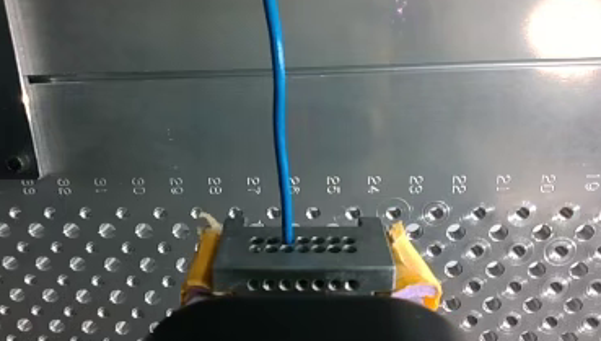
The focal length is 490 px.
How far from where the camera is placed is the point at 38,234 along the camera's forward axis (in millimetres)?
265

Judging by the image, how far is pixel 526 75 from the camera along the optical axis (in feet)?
0.717

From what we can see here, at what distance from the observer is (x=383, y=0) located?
0.704ft

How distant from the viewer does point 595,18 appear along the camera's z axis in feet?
0.687

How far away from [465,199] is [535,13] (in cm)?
8.7

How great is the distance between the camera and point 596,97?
0.718ft

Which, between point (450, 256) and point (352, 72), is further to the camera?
point (450, 256)

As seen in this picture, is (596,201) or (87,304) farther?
(87,304)

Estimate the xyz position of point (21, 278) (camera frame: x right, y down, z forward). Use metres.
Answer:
(-0.156, 0.060, 0.274)

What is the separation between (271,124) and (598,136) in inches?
5.85

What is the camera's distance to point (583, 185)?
0.231 m

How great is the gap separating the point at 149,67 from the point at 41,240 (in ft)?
0.380

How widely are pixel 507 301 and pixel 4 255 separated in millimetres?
271

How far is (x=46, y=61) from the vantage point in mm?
236

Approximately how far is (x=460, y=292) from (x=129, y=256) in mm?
175

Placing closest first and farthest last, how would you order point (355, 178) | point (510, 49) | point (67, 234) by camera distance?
point (510, 49)
point (355, 178)
point (67, 234)

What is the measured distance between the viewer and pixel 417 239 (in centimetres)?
24.6

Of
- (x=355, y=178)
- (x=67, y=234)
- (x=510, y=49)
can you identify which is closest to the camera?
(x=510, y=49)

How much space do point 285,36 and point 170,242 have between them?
12.2 cm

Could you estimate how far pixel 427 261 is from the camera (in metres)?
0.249

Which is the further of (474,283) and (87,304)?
(87,304)

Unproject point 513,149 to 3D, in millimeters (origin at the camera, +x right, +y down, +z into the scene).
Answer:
(98, -10, 229)

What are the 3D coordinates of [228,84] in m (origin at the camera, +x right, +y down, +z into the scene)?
(-0.034, -0.041, 0.231)
